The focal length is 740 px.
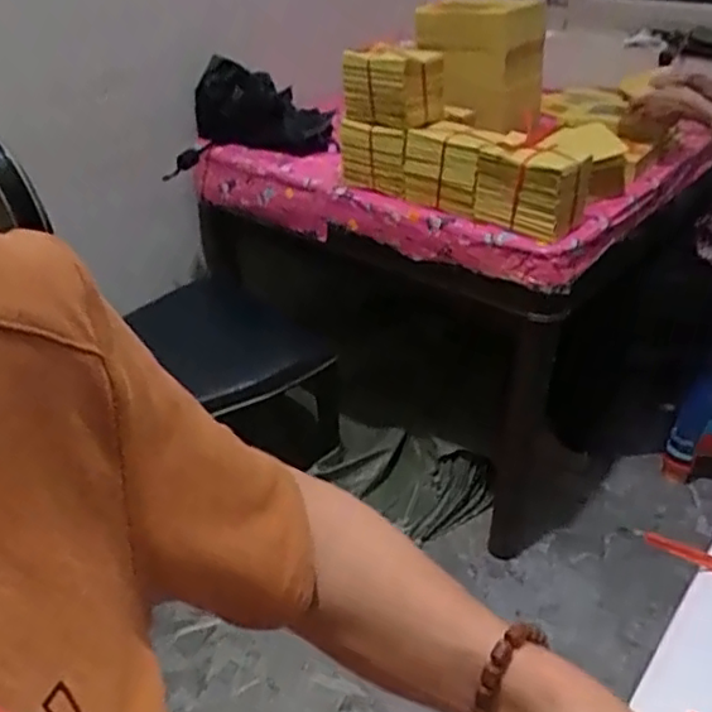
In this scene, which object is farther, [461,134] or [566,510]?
[566,510]

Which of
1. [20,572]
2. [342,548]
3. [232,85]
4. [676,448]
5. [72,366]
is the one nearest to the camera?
[20,572]

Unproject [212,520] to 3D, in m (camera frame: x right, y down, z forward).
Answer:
(-0.055, 0.063, 0.286)

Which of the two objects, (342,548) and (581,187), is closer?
(342,548)

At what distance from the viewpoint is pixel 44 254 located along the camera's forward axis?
22.2 centimetres

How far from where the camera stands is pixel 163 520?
0.261 metres

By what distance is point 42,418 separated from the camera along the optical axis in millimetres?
207

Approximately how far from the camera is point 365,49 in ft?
4.671

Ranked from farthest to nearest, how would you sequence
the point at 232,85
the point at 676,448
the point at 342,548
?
the point at 676,448
the point at 232,85
the point at 342,548

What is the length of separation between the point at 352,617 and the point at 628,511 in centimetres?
178.2

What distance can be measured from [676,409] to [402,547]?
1.910m

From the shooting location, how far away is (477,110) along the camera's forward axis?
1623mm

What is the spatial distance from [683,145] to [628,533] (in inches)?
38.48

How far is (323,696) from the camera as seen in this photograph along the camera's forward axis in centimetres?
149.7

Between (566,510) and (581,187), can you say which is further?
(566,510)

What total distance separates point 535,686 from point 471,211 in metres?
1.185

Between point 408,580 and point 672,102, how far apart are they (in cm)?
151.8

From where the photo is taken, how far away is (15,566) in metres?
0.193

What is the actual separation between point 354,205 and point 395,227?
4.77 inches

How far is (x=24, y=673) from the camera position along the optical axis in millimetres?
187

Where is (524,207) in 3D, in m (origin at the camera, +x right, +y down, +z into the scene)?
(0.306, -0.270, 1.333)

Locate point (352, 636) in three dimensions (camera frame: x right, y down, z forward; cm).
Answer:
(-0.1, 13.2, 35.3)

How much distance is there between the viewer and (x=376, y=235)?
5.087 feet
